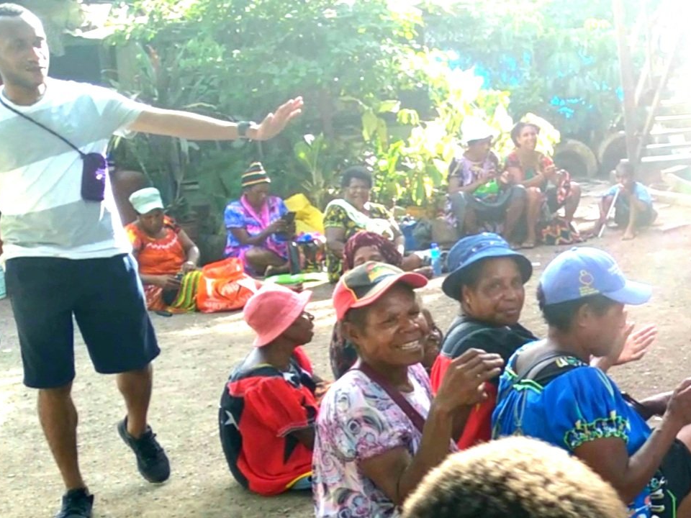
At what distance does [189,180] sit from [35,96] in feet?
23.0

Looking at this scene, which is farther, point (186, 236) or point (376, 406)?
point (186, 236)

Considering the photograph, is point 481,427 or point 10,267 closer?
point 481,427

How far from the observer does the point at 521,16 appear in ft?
51.2

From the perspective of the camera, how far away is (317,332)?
6.91m

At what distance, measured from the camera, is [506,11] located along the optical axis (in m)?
15.4

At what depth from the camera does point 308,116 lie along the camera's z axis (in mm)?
10961

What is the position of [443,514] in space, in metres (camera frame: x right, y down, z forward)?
(0.13, 0.35, 1.39)

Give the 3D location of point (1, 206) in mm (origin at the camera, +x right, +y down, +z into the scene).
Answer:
(-1277, -196, 3778)

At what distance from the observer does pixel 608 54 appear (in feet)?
50.5

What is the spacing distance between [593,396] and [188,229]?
773 cm

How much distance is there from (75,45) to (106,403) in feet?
23.2

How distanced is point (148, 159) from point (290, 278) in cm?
253

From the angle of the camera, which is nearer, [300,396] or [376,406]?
[376,406]

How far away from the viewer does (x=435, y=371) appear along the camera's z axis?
3287mm

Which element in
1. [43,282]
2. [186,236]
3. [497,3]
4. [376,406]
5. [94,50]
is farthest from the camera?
[497,3]

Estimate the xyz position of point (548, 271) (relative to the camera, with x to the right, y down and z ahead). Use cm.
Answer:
(56, 3, 282)

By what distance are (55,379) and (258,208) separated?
550 cm

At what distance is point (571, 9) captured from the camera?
672 inches

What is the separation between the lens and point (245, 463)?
13.5ft

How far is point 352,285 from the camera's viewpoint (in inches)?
113

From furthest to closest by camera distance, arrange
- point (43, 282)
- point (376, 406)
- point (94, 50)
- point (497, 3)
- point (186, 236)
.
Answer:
point (497, 3), point (94, 50), point (186, 236), point (43, 282), point (376, 406)

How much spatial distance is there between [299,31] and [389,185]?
5.95 feet
